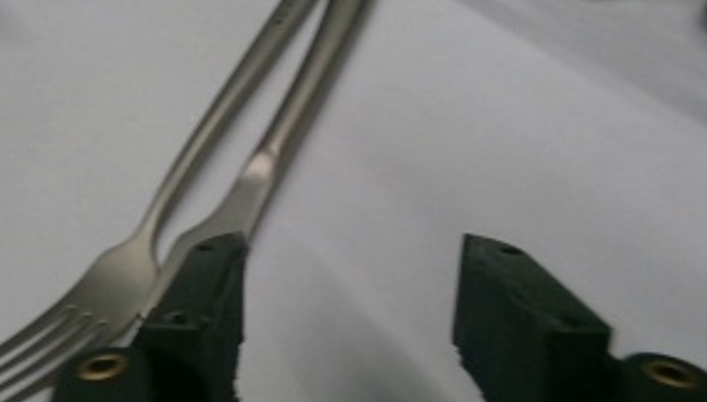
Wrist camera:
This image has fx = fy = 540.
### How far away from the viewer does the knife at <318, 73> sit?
It's roughly 7.2 in from the lens.

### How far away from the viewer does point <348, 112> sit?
It's roughly 6.9 in from the lens.

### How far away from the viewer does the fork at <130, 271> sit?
It's roughly 5.8 in from the lens.

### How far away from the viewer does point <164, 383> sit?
It's roughly 2.7 in from the lens.

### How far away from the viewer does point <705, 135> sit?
It's roughly 6.3 in from the lens.

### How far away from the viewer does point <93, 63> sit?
It's roughly 8.0 in from the lens.

